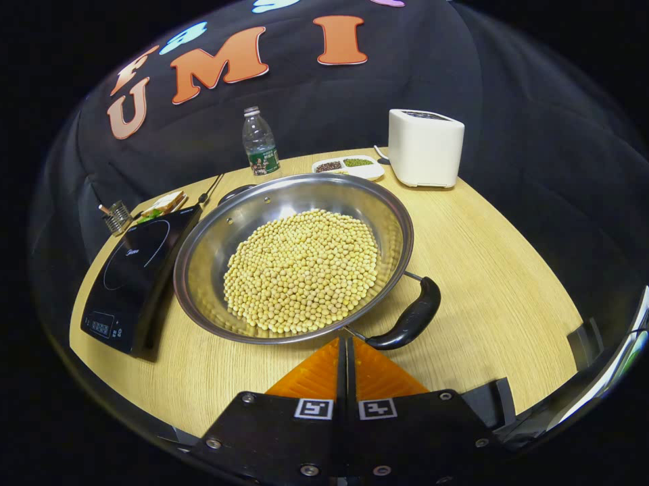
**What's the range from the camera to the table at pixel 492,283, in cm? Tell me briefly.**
Maybe 19.5cm.

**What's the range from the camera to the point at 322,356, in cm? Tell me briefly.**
Estimated at 11.4cm.

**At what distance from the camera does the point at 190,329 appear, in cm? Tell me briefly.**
Somewhere near 20.7cm.

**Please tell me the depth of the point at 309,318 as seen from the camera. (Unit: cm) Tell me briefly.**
Its depth is about 19.5cm.

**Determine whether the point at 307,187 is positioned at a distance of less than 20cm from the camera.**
no

